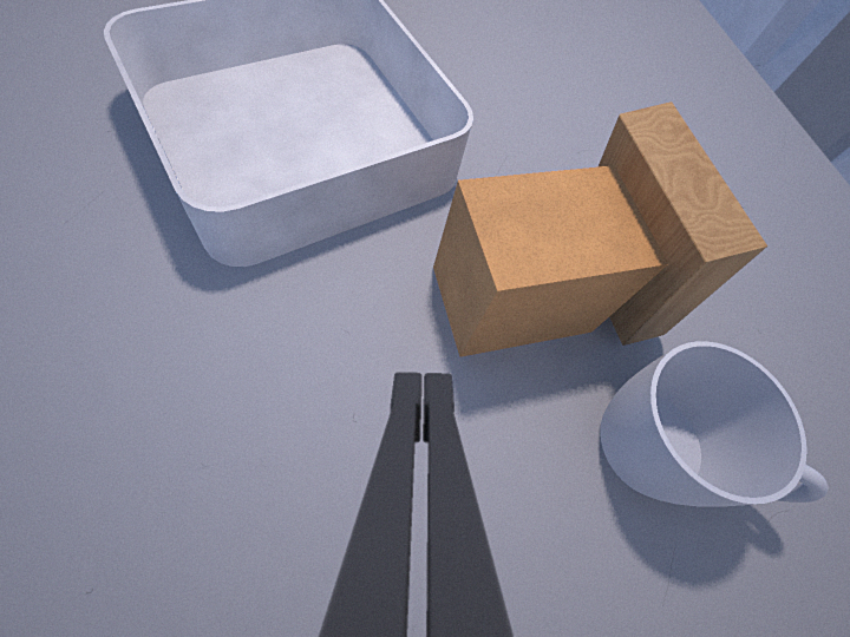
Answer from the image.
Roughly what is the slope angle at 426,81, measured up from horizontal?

about 90 degrees

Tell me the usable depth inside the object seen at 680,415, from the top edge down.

about 0.069m

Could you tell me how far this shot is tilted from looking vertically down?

about 27 degrees

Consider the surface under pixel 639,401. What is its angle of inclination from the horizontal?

about 89 degrees

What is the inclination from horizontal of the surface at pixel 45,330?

about 0 degrees

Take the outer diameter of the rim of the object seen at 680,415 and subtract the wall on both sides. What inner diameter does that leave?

about 0.082m

